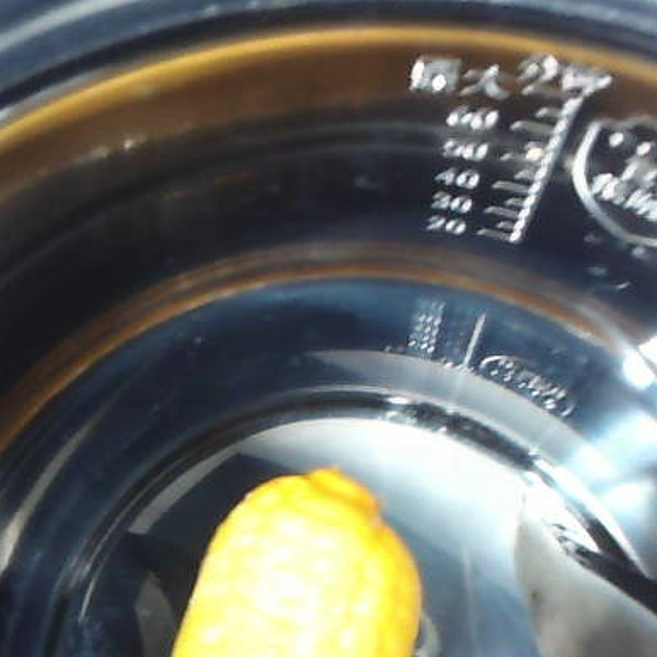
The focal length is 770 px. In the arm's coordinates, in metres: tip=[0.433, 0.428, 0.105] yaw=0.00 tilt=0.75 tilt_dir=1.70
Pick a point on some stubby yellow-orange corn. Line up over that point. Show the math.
Stubby yellow-orange corn: pixel (291, 635)
Where the gripper would land: (254, 535)
Offset right in the picture ≈ 0.007 m
Offset up in the picture ≈ -0.018 m
Picture right, in the arm's axes = (cos(yaw), sin(yaw)) = (cos(0.00), sin(0.00)) = (1.000, 0.000)
Picture up, in the arm's axes = (-sin(yaw), cos(yaw)) = (0.000, 1.000)
Move = offset right · picture right + offset up · picture up = 0.007 · (1.000, 0.000) + (-0.018) · (0.000, 1.000) = (0.007, -0.018) m
Goal = tip + move = (0.433, 0.428) + (0.007, -0.018) = (0.440, 0.410) m
Length of the move = √(0.007² + (-0.018)²) = 0.019 m
Lined up before the move (within 0.02 m)? 0.019 < 0.02, so yes
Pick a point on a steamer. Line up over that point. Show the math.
Steamer: pixel (208, 203)
Where the gripper would land: (254, 535)
Offset right in the picture ≈ -0.008 m
Offset up in the picture ≈ 0.059 m
Picture right, in the arm's axes = (cos(yaw), sin(yaw)) = (cos(0.00), sin(0.00)) = (1.000, 0.000)
Picture up, in the arm's axes = (-sin(yaw), cos(yaw)) = (0.000, 1.000)
Move = offset right · picture right + offset up · picture up = -0.008 · (1.000, 0.000) + 0.059 · (0.000, 1.000) = (-0.008, 0.059) m
Goal = tip + move = (0.433, 0.428) + (-0.008, 0.059) = (0.425, 0.487) m
Length of the move = √((-0.008)² + 0.059²) = 0.060 m
Lined up before the move (within 0.02 m)? 0.060 ≥ 0.02, so no
